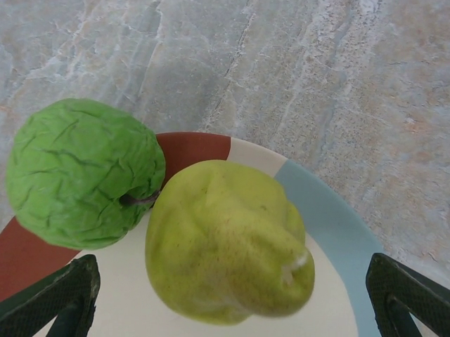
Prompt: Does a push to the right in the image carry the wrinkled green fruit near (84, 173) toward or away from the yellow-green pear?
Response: Toward

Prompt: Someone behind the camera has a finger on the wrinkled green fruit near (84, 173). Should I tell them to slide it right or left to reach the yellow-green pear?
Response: Right

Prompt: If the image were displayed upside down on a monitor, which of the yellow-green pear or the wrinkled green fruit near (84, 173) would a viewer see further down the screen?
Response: The wrinkled green fruit

